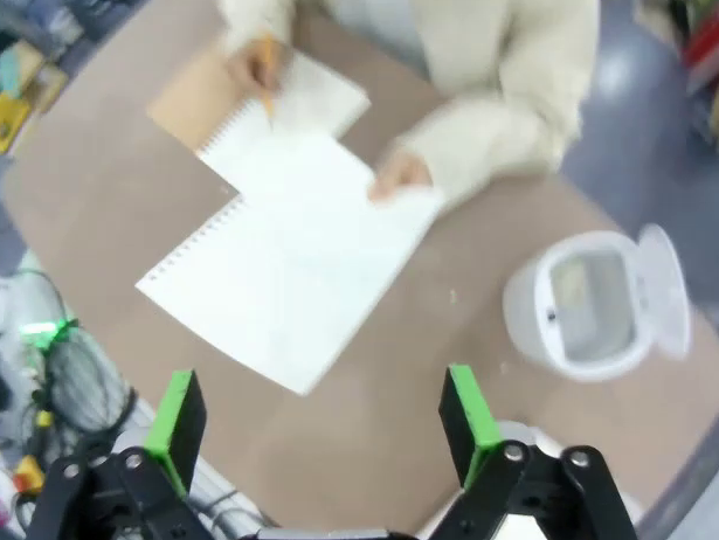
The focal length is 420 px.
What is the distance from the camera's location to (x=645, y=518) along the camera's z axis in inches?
46.02

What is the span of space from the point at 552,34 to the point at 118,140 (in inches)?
24.38

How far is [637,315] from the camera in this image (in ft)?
1.173

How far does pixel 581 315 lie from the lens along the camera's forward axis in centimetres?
46.1

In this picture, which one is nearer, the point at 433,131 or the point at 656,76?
the point at 433,131

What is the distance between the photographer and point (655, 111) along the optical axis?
4.457ft

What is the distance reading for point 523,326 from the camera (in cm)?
42.5

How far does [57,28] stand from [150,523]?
102.83 inches

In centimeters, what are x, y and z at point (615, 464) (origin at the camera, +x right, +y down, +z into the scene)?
(34.2, 25.8, 45.1)

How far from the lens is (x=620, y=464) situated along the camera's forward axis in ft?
1.478

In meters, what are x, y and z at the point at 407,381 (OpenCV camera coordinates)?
(0.057, 0.133, 0.494)

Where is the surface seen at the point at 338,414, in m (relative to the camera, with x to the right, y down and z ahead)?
(-0.026, 0.176, 0.498)

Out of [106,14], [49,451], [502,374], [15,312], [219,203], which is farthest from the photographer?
[106,14]

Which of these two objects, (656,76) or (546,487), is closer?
(546,487)

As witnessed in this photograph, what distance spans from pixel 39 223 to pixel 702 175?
2.111 meters

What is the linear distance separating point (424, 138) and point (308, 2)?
0.374m

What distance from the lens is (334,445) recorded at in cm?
49.4

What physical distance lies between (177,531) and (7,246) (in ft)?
7.530

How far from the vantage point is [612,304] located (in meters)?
0.404

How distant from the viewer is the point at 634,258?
354 mm

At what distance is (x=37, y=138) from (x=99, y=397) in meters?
0.504

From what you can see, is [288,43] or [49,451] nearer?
[288,43]

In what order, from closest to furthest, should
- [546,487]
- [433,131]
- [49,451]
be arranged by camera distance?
[546,487], [433,131], [49,451]
